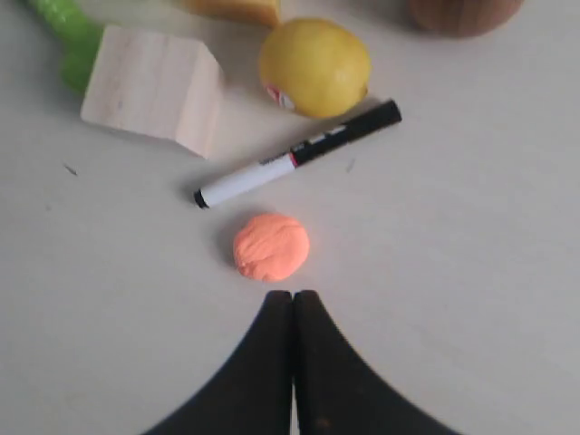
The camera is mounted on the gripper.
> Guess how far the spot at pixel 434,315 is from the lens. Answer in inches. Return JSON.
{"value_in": 11.1}
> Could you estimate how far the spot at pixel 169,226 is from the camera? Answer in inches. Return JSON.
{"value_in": 12.2}
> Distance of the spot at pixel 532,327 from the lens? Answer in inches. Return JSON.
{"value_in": 10.8}
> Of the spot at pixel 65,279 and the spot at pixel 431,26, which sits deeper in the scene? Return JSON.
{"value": "spot at pixel 65,279"}
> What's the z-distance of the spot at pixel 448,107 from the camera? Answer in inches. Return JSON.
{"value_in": 11.5}
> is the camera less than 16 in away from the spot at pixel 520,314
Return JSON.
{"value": true}
